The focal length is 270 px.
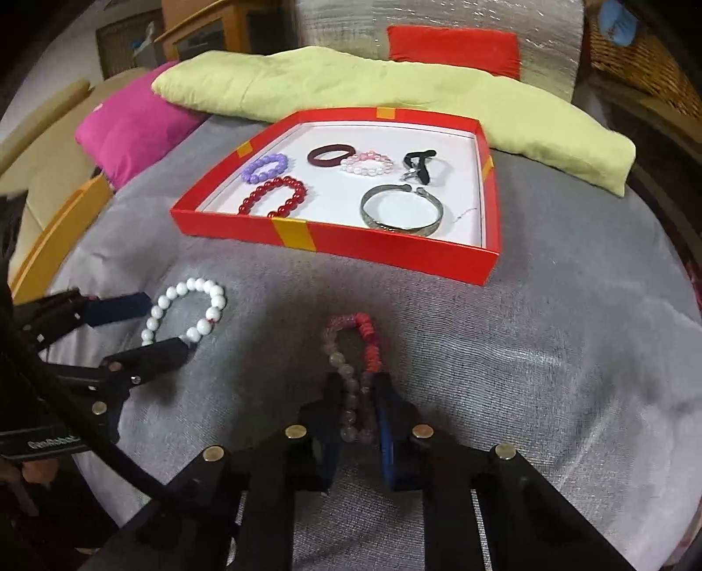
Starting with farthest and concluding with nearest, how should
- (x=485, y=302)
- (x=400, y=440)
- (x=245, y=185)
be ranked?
(x=245, y=185), (x=485, y=302), (x=400, y=440)

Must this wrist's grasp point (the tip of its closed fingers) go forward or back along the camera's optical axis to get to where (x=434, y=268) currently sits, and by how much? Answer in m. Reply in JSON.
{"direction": "forward", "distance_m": 0.027}

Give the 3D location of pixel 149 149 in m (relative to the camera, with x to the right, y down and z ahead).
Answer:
(-0.407, -0.315, 0.342)

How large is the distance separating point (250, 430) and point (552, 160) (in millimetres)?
442

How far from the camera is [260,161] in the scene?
259mm

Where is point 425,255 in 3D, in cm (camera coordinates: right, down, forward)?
(4.0, -3.1, 15.0)

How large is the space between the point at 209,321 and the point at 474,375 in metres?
0.154

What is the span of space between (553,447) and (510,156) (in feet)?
1.120

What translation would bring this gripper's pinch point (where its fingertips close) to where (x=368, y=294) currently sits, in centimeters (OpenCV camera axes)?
(0.6, -4.5, 2.6)

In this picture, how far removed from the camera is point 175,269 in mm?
183

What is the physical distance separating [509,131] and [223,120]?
503mm

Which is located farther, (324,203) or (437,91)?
(437,91)

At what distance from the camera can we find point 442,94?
28.1cm

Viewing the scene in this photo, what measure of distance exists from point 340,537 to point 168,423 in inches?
4.37

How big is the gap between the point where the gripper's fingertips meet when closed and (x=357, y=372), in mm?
6

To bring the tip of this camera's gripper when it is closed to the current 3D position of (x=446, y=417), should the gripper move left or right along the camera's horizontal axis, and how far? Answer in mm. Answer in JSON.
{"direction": "right", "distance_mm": 42}

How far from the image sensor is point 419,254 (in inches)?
5.95

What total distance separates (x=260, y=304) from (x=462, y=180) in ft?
0.678

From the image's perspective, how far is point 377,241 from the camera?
0.151 m

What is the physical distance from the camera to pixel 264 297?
6.29 inches

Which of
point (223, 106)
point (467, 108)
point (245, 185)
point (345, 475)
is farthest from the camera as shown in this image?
point (223, 106)

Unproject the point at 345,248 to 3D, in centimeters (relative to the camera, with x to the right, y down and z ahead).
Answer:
(-0.6, -3.8, 16.6)

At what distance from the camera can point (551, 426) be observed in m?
0.103

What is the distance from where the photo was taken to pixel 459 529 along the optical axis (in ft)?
0.134

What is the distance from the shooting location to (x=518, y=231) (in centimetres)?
18.5

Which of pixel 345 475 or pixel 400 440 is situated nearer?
pixel 400 440
